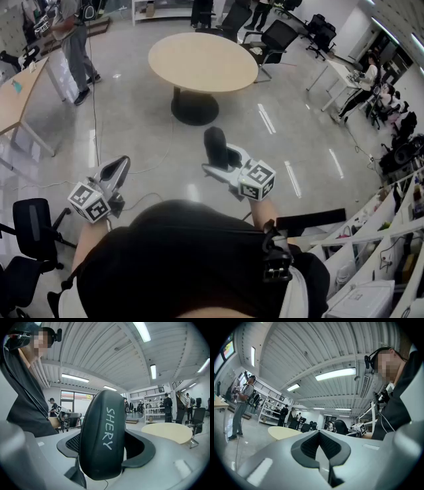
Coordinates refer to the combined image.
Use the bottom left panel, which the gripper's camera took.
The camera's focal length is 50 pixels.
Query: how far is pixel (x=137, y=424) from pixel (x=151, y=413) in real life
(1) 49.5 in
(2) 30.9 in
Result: 1
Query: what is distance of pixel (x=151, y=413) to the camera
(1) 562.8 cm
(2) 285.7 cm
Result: 2
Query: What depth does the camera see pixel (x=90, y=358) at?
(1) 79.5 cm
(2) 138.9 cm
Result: 2
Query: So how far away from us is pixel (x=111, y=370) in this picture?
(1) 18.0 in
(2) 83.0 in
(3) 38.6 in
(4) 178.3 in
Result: 2
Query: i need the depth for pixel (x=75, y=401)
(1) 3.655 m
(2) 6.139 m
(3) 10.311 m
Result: 1
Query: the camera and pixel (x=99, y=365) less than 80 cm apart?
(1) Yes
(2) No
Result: 2
